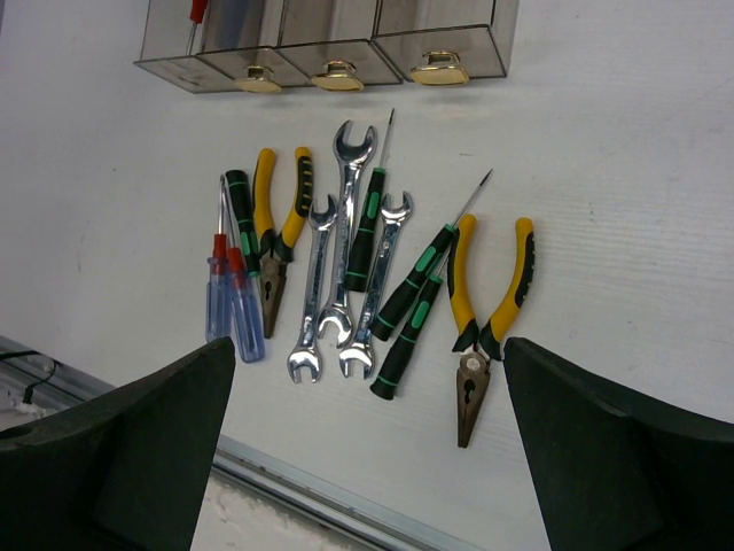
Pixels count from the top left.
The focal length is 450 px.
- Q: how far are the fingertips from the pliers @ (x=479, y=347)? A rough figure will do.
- About 7 in.
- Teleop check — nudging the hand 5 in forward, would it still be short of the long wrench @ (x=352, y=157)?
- Yes.
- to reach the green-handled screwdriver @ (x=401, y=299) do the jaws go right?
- Yes.
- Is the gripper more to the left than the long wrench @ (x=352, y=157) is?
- No.
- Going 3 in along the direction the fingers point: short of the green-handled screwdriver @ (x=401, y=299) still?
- Yes.
